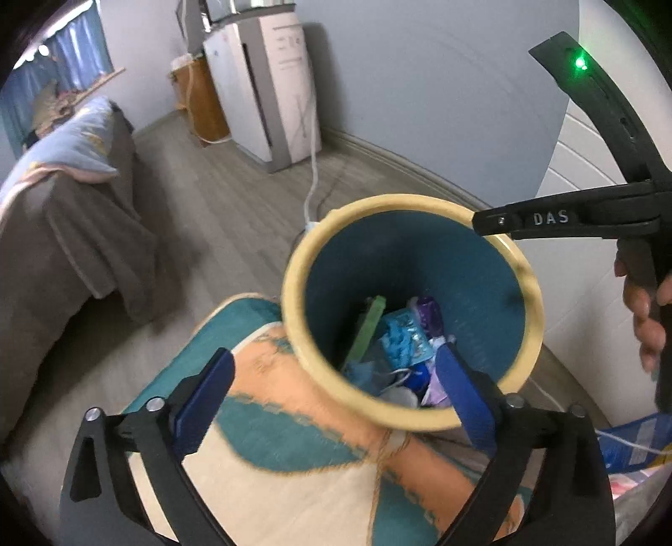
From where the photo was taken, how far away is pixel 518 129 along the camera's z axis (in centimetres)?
36.0

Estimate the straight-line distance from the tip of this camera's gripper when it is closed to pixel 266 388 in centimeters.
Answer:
11.8

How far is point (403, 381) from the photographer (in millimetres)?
346

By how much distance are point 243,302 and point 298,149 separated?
0.744 metres

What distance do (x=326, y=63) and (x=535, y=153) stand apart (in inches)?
27.00

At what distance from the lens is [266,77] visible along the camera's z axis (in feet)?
1.914

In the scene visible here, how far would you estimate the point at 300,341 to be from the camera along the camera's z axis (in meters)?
0.198

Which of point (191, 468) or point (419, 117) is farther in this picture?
point (419, 117)

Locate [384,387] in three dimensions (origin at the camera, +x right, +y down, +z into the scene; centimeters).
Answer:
(6.8, 15.6, 34.1)

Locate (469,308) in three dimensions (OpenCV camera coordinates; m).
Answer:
(0.191, 0.046, 0.336)

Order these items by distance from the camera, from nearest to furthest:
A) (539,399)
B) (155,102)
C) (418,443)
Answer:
1. (418,443)
2. (539,399)
3. (155,102)

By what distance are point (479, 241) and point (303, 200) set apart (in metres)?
0.561

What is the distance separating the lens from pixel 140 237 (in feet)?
1.829

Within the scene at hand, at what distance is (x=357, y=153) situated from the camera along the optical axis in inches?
32.38

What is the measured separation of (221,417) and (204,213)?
0.746 metres

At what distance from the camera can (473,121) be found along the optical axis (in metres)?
0.436

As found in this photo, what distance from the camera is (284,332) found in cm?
24.9

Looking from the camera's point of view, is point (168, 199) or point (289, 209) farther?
point (168, 199)

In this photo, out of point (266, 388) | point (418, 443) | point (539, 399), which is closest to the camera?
point (418, 443)

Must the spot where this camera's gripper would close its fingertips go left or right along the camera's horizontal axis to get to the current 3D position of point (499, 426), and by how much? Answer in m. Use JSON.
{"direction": "right", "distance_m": 0.049}

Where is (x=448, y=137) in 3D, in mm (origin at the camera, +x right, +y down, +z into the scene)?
(272, -338, 520)

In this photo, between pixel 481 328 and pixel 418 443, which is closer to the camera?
pixel 418 443

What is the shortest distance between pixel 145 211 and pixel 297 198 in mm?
706

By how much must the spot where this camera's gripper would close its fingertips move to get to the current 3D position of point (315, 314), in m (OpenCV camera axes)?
(-0.021, 0.002, 0.126)

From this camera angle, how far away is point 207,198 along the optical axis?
0.817 metres

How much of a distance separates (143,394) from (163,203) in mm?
931

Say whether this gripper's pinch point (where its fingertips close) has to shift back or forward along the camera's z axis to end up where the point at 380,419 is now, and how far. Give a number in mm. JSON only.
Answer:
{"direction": "forward", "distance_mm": 27}
